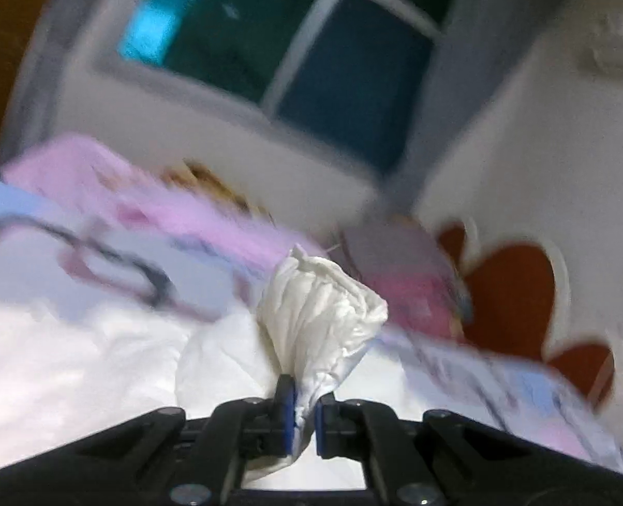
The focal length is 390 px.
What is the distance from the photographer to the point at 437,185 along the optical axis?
206.1 centimetres

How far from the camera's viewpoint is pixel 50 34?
116.9 cm

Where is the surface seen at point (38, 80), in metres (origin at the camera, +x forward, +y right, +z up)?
(1.241, -1.172, 0.788)

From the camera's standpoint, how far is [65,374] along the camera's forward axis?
22.7 centimetres

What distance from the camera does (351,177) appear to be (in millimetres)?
1985

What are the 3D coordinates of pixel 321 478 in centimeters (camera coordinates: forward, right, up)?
(27.8, 0.8, -18.5)

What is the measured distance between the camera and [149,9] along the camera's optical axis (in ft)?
4.71

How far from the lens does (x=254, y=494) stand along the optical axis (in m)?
0.06

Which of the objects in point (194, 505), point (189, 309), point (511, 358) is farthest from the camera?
point (511, 358)

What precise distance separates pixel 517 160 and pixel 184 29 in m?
1.81

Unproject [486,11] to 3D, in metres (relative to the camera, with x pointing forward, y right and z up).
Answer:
(1.642, 0.945, 1.350)

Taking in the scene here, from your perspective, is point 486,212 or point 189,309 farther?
point 486,212

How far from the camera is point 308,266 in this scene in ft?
0.61

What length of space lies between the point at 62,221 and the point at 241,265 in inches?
13.05

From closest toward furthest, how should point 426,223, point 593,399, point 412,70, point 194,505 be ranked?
point 194,505
point 593,399
point 412,70
point 426,223

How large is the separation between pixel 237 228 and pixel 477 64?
67.89 inches

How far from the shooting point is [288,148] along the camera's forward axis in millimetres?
1851

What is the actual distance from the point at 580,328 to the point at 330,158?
1.40 metres

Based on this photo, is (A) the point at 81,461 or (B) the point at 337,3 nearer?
(A) the point at 81,461

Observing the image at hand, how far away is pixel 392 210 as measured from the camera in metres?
2.01

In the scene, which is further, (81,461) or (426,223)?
(426,223)

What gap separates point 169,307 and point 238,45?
1.61 meters

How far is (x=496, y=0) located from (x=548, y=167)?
996 mm
